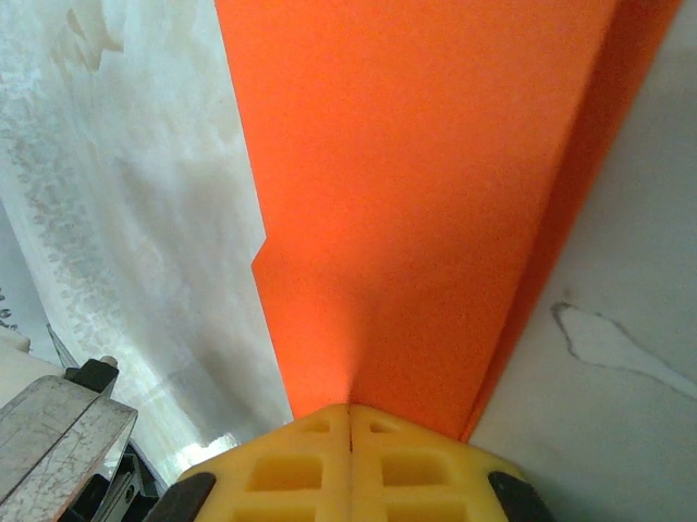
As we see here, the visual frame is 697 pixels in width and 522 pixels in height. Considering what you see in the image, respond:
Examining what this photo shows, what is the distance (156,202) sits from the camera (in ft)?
0.458

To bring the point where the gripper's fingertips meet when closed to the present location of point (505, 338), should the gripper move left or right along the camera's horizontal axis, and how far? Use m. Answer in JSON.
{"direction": "right", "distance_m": 0.021}

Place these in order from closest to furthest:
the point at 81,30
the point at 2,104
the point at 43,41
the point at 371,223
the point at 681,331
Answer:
the point at 681,331
the point at 371,223
the point at 81,30
the point at 43,41
the point at 2,104

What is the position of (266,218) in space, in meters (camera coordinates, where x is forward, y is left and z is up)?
(0.093, 0.018, 0.010)

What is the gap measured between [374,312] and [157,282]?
0.120m

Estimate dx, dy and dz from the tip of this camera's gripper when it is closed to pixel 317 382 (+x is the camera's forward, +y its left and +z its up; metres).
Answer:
(0.007, 0.008, 0.008)

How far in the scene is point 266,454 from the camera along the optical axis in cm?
7.0

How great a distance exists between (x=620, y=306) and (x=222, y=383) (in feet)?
0.434

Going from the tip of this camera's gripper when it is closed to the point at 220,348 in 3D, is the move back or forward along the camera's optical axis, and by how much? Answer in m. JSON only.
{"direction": "forward", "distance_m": 0.048}

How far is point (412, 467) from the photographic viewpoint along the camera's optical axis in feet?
0.236

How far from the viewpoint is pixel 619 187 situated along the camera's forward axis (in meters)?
0.043

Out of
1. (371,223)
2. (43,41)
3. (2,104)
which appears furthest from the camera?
(2,104)

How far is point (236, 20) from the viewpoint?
7.8 cm

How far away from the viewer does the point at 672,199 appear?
40 millimetres

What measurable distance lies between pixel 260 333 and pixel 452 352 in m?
0.062

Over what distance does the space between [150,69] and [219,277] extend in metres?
0.058

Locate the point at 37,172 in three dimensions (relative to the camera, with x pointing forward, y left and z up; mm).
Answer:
(282, 207, 62)

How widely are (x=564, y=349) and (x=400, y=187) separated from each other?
0.031 m

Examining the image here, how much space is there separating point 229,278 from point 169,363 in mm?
99

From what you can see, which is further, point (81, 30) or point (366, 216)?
point (81, 30)

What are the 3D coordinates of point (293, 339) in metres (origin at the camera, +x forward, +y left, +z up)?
(0.102, 0.013, -0.018)

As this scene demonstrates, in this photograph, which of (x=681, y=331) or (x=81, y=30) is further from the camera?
(x=81, y=30)

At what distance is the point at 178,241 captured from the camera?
137mm

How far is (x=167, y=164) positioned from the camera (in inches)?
4.87

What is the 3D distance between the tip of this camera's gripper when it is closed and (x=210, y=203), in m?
0.065

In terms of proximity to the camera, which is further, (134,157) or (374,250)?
(134,157)

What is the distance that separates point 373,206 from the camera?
2.72 inches
